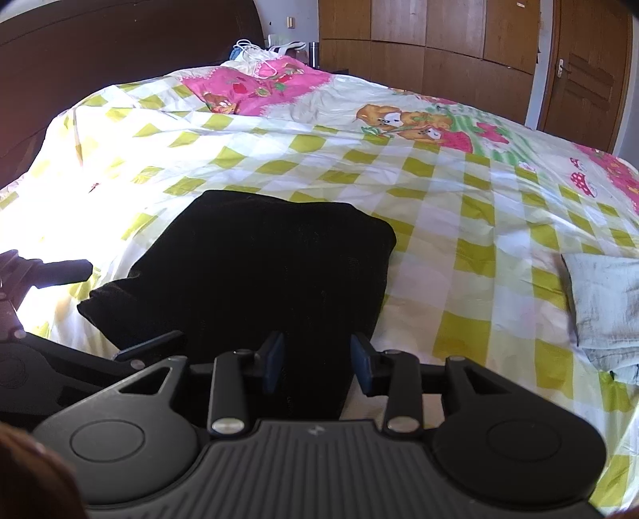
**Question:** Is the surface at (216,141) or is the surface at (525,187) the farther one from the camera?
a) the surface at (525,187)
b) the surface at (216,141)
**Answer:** b

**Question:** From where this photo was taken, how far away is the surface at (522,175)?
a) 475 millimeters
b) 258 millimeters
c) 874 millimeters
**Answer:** a

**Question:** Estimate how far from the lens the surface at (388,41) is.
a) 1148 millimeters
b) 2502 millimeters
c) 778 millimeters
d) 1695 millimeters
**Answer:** d

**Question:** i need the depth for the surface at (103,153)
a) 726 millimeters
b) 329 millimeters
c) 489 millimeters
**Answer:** c

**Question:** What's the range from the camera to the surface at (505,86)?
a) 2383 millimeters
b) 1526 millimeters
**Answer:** b

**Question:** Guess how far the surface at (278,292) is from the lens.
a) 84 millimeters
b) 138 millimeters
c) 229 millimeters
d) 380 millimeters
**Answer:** c

